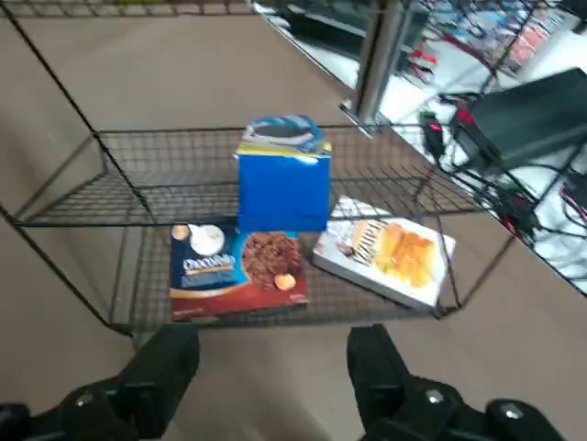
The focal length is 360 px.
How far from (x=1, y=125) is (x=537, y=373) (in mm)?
868

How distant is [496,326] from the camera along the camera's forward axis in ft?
1.501

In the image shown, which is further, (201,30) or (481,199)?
(201,30)

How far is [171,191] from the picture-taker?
0.529 m

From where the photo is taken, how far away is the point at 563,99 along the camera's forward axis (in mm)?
574

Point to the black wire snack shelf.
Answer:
(120, 174)

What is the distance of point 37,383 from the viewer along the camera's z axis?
0.413 m

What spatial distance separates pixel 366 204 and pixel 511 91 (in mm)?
338

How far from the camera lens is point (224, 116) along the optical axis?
1.973 feet

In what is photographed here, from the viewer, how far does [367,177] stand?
1.817 feet

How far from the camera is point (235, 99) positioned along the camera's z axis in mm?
619

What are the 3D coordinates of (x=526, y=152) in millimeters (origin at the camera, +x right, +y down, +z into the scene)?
(345, -108, 528)

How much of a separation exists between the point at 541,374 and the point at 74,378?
1.855 ft

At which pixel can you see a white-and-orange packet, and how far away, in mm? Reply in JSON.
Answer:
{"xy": [385, 253], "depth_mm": 446}

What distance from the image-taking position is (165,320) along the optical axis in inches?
17.52

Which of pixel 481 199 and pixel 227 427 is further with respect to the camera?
pixel 481 199

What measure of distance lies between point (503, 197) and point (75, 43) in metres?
0.808

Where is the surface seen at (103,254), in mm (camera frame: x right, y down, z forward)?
(-266, 41, 485)

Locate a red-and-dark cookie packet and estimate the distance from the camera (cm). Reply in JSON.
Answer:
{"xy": [238, 266], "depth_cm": 41.9}

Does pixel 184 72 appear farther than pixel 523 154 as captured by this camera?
Yes
